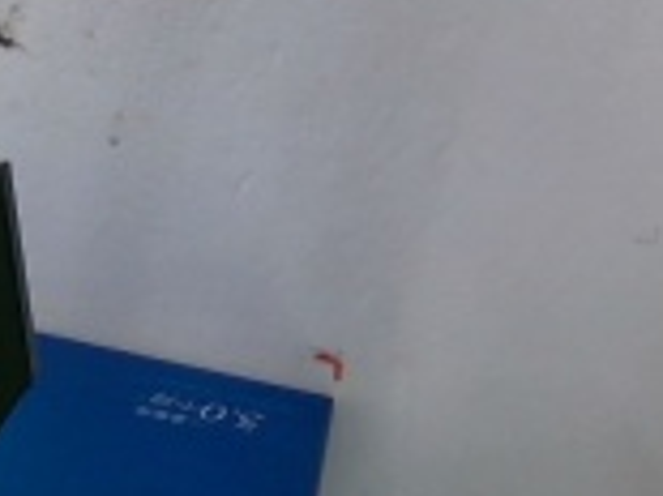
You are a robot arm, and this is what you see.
pixel (515, 32) camera depth - 25.9 centimeters
relative depth pixel (53, 310) wrt pixel (14, 352) - 19.0 centimeters
3D dist pixel (79, 177) to pixel (53, 310) - 4.2 centimeters
pixel (14, 352) to pixel (468, 53) straight line - 18.9 centimeters
lens-to-pixel (79, 177) distance - 27.9 centimeters
pixel (468, 53) distance from lens - 26.2 centimeters
pixel (395, 241) z-depth - 27.7 centimeters
pixel (143, 429) distance from viewpoint - 25.0 centimeters
